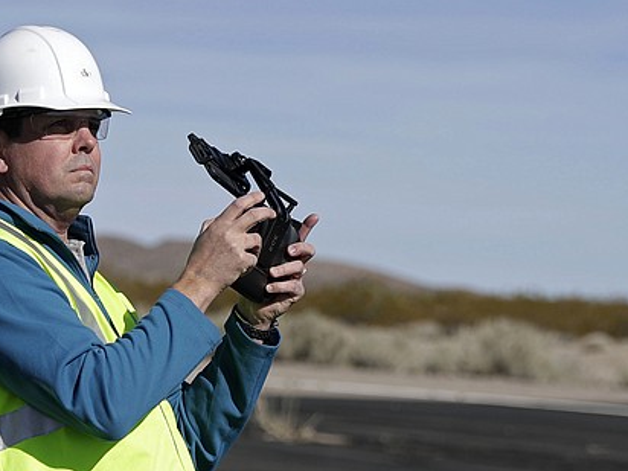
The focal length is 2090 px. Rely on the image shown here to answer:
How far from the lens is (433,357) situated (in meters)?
47.0

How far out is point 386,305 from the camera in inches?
3016

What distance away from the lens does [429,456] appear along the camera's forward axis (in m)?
21.6

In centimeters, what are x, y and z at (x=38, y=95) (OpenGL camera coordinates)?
(-60, 31, -462)

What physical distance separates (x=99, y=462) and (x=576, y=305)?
2876 inches

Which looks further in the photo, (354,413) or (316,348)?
(316,348)

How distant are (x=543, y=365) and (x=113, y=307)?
39400 millimetres

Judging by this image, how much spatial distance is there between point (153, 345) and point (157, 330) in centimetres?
4

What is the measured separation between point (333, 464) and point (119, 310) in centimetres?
1568

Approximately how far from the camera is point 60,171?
4.60m

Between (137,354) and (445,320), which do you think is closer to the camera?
(137,354)

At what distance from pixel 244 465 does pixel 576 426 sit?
26.5 feet

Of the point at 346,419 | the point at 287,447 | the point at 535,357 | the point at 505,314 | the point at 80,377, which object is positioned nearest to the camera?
the point at 80,377

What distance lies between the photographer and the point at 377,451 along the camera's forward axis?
864 inches

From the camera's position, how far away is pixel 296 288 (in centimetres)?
465

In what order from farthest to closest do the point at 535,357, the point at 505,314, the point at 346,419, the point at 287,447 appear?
the point at 505,314 → the point at 535,357 → the point at 346,419 → the point at 287,447

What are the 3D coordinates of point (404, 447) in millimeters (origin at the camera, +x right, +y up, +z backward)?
(983, -2299, -22665)

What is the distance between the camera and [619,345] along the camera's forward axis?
6210cm

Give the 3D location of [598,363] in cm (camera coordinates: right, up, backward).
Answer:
(727, -327, -5329)

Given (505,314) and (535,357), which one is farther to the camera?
(505,314)

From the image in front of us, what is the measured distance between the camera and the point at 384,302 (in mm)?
76615

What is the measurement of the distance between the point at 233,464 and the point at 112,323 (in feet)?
51.3

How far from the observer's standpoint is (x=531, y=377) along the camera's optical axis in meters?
43.5
